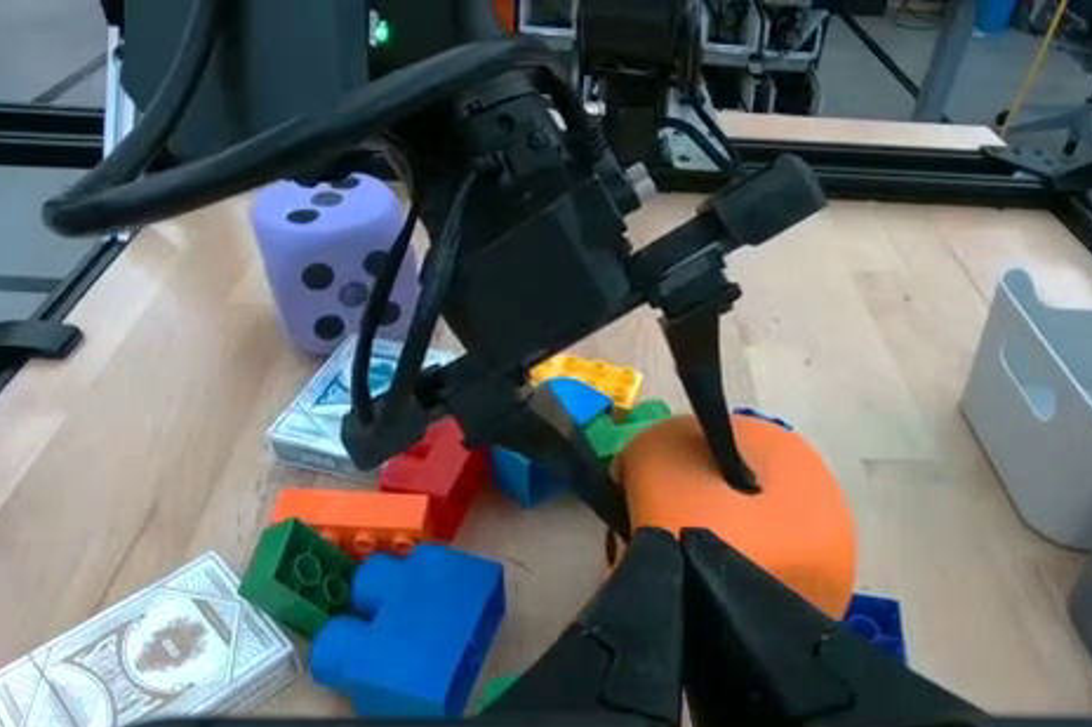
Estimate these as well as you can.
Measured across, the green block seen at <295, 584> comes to 4.3 centimetres.
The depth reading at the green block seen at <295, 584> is 29.3 centimetres.
